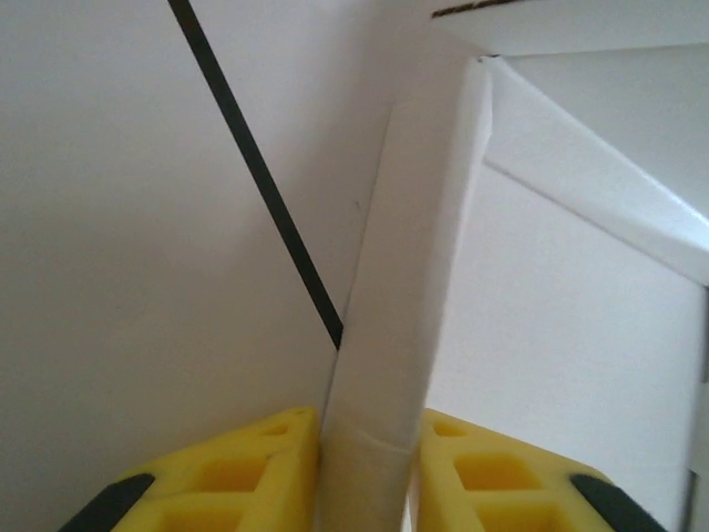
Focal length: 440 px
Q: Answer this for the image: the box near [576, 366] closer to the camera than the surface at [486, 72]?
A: No
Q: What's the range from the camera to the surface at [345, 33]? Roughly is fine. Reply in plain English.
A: Measured from the camera, the surface at [345, 33] is 4 inches away.
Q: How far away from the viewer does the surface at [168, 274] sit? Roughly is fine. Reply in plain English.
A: The distance from the camera to the surface at [168, 274] is 3 inches.
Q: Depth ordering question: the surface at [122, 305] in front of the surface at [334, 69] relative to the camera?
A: Yes
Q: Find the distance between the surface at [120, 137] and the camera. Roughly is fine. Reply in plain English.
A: The camera sees the surface at [120, 137] at a depth of 3 inches.
